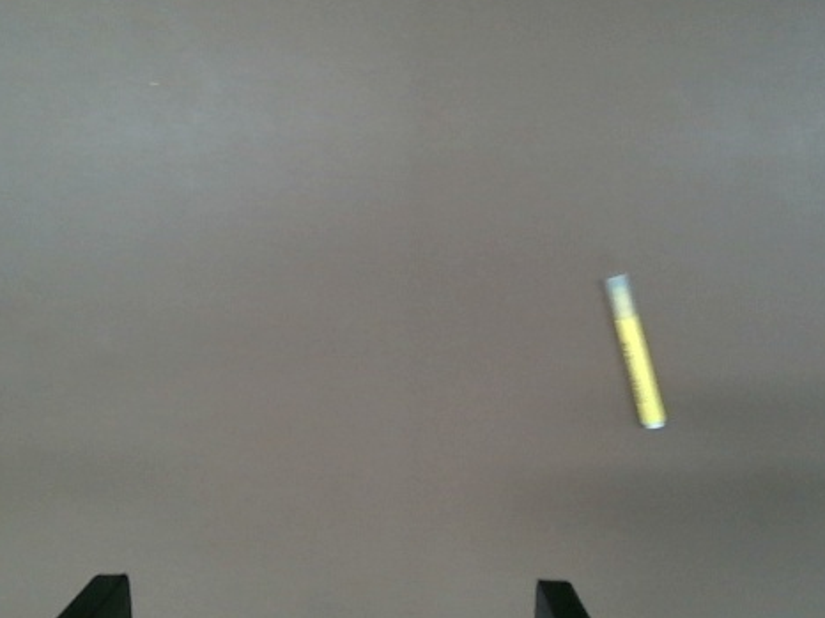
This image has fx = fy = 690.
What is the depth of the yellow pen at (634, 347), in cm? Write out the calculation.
True size ≈ 13.2 cm
Edges: (616, 277), (655, 426)
Apparent size = √((655 - 616)² + (426 - 277)²) = 154 px
Depth = focal length × true size / apparent size = 690 × 13.2 / 154 = 59.1 cm
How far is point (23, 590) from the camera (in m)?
0.669
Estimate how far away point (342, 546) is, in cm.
63.0
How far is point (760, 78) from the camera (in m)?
0.530
